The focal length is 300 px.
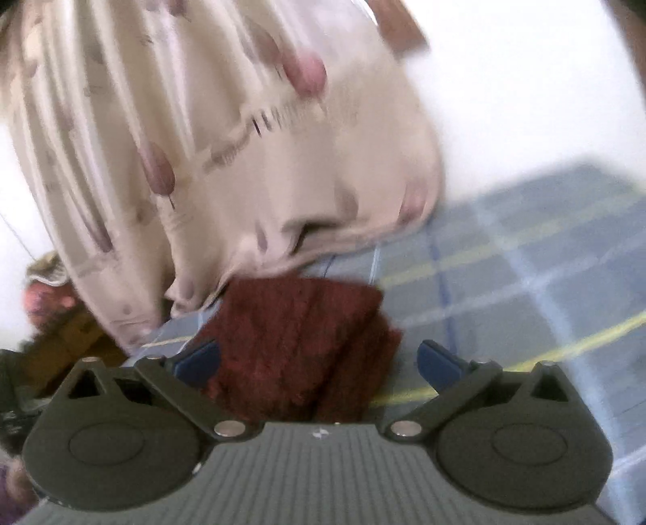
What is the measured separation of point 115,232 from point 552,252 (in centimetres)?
97.9

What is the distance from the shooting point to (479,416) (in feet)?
0.18

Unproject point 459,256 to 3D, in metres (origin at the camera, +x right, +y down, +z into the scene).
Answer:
(0.195, -0.017, 0.379)

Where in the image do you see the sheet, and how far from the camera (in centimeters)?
[525,283], 26.0 centimeters

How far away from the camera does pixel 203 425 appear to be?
2.24 inches

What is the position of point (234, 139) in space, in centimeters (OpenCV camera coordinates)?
(-19.2, -29.9, 62.7)

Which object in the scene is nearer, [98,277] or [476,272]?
[476,272]

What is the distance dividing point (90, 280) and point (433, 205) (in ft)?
4.37

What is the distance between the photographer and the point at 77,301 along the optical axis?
102.9 centimetres

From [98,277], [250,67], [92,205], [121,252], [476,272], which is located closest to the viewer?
[476,272]

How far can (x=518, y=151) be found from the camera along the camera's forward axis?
45.4 centimetres

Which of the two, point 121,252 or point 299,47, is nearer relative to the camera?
point 299,47

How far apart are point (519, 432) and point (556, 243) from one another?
346mm

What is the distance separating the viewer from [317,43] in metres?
0.47

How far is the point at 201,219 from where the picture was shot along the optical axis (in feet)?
2.29

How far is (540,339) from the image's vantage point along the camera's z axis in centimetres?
19.1

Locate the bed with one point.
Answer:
[498, 269]

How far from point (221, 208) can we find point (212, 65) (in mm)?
364

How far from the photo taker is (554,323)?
193mm
